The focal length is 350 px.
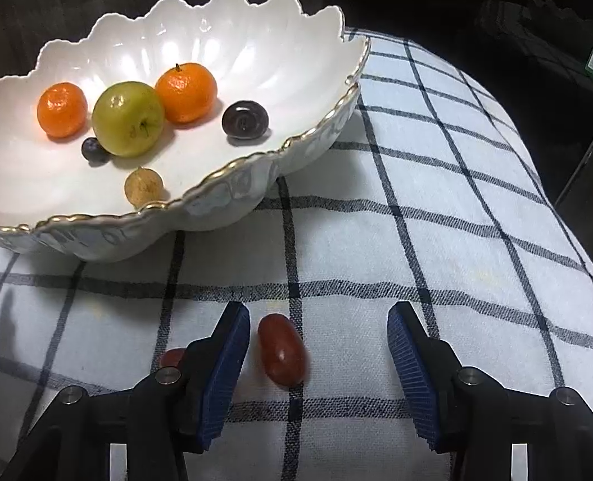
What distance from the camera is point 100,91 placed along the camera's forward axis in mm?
255

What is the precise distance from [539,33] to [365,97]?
0.878 feet

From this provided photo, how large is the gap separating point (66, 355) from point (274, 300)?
0.11m

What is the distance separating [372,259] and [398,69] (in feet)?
0.69

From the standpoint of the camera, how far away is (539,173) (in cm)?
38.0

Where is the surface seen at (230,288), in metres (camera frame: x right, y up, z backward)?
(-0.030, -0.022, -0.158)

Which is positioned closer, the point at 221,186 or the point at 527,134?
the point at 221,186

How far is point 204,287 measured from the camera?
0.16 metres

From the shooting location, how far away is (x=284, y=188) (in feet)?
0.64

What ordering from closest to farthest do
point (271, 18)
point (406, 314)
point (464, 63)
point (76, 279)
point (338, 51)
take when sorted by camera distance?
1. point (406, 314)
2. point (76, 279)
3. point (338, 51)
4. point (271, 18)
5. point (464, 63)

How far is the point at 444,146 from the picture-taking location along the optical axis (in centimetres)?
21.3

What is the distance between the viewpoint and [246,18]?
0.26m

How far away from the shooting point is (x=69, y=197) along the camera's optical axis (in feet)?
0.61

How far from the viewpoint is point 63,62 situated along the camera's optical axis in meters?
0.23

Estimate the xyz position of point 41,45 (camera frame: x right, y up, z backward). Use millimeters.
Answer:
(-469, 338, -422)

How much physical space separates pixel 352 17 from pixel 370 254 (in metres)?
0.60

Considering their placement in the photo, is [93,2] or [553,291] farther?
[93,2]

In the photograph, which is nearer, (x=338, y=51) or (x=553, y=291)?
(x=553, y=291)

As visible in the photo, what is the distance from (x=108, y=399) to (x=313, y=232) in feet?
0.42

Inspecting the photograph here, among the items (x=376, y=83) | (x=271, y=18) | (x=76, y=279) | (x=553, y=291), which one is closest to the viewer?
(x=553, y=291)

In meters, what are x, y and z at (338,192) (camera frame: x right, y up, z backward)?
(0.023, 0.027, -0.192)

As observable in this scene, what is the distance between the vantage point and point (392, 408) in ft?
0.39

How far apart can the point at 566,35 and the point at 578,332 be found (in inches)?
13.65
